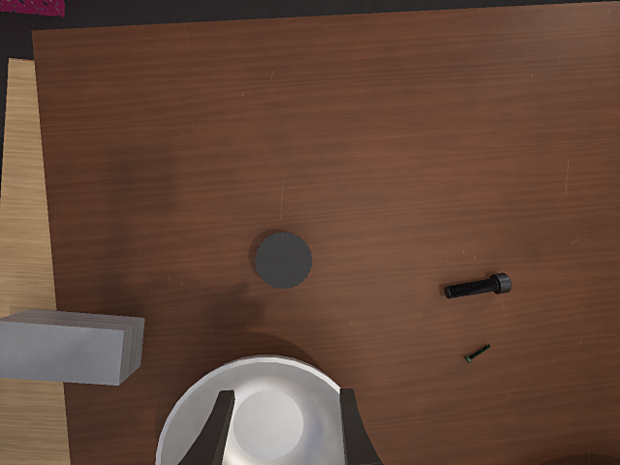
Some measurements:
- fingertip offset to the bowl at (263, 415): left by 3 cm; down by 14 cm; forward by 11 cm
- the surface at (367, 179) in-plane end effector correction: right by 5 cm; up by 3 cm
- depth to the surface at (367, 179): 28 cm
- gripper advance to level with the bolt at (480, 287): 15 cm
- the bolt at (477, 354) z distance from camera: 28 cm
- the block at (70, 347) distance from lens: 23 cm
- the bolt at (480, 287) left-right relation to gripper: right
